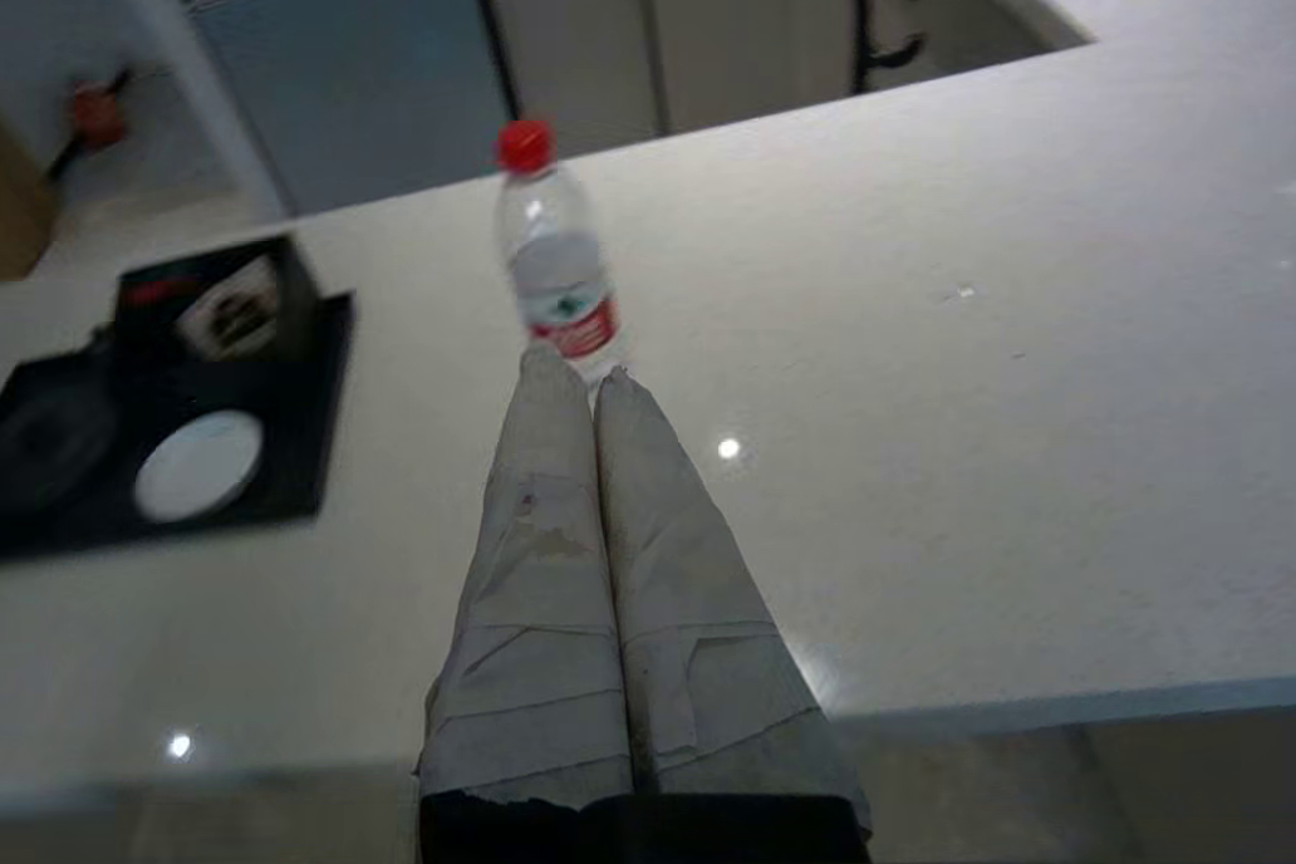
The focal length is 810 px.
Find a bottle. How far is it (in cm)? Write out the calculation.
Pixel: (551, 264)
Opposite edges: (504, 264), (596, 237)
Apparent size = √((596 − 504)² + (264 − 237)²) = 96 px
True size ≈ 6.1 cm
Distance = focal length × true size / apparent size = 810 × 6.1 / 96 = 51.5 cm
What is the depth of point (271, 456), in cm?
64.1
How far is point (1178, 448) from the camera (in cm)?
47.5
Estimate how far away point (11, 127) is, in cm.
299.5
